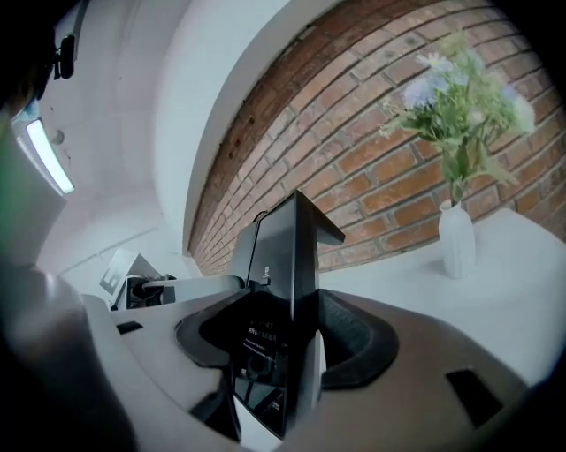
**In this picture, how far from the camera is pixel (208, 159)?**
22.4 in

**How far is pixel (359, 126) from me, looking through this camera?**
10.1 in

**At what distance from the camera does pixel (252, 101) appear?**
15.5 in

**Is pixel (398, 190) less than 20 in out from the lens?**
Yep

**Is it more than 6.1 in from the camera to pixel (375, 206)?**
Yep

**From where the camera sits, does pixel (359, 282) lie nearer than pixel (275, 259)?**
Nope

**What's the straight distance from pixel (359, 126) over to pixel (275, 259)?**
14.2 in

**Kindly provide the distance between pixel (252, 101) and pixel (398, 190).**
22.3 in

